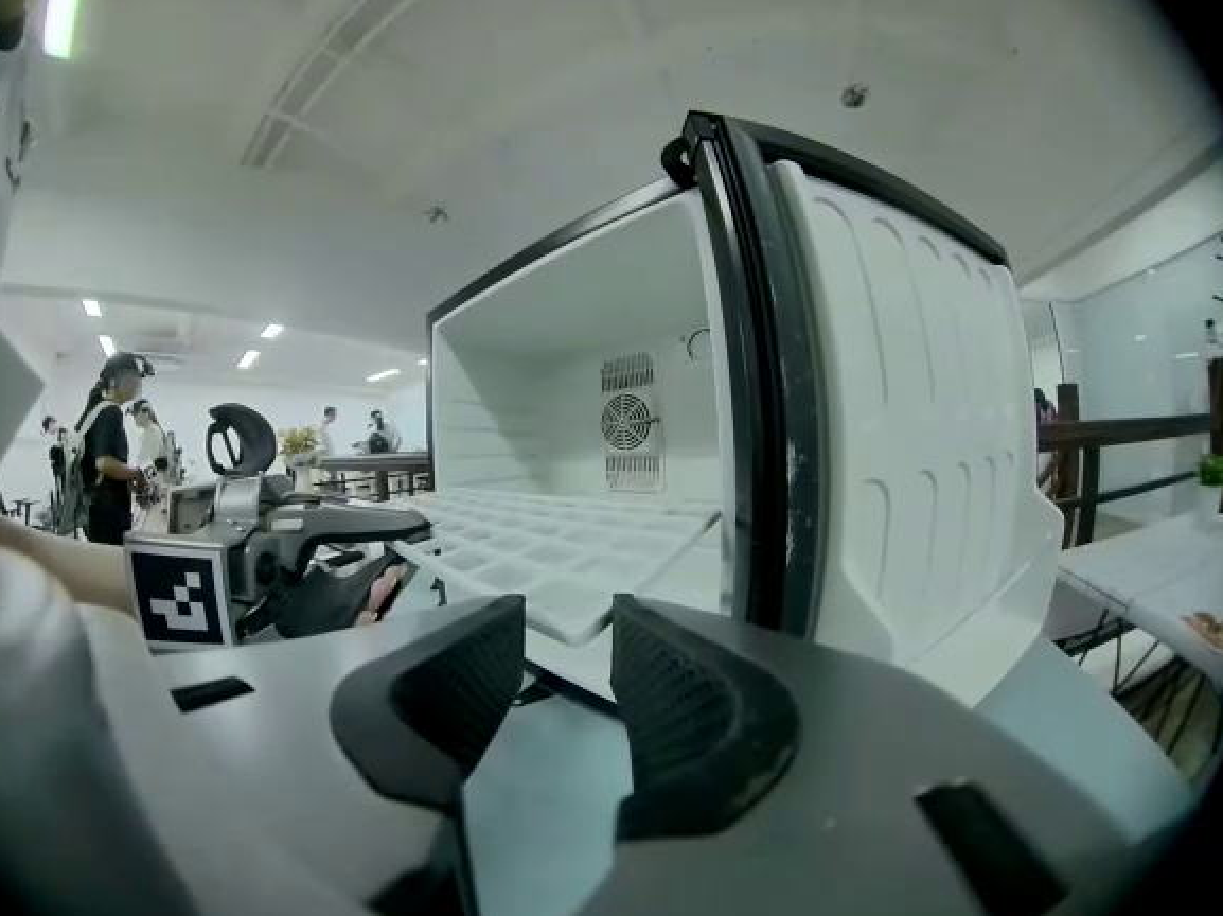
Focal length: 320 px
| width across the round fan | 7.8 cm |
